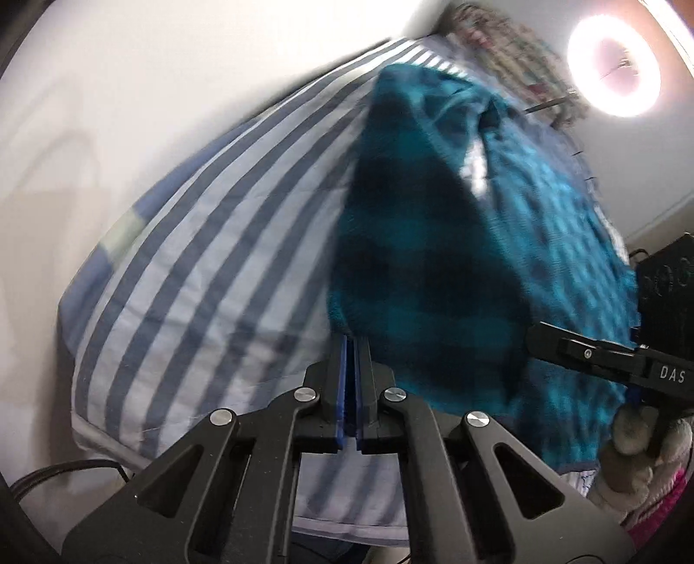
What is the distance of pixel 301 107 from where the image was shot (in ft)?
0.601

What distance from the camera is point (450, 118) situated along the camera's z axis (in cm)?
22.5

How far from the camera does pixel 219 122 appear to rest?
16.4 centimetres

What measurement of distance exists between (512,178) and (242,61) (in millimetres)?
300

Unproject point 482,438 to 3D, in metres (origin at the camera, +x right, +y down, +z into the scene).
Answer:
(0.035, 0.043, 0.054)

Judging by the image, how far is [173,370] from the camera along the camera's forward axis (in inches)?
3.79

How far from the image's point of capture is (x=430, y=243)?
0.155m

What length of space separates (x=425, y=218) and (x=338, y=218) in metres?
0.054

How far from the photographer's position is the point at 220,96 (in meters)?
0.147

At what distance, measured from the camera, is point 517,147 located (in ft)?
1.020

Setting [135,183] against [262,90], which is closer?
[135,183]

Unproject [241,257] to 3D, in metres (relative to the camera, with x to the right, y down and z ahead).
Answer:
(-0.054, -0.009, 0.129)

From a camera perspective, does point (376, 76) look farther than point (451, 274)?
Yes

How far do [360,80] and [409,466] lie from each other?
1.030 feet

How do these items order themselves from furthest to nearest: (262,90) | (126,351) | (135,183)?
(262,90)
(135,183)
(126,351)

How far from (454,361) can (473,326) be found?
23 mm

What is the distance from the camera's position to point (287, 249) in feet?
0.467
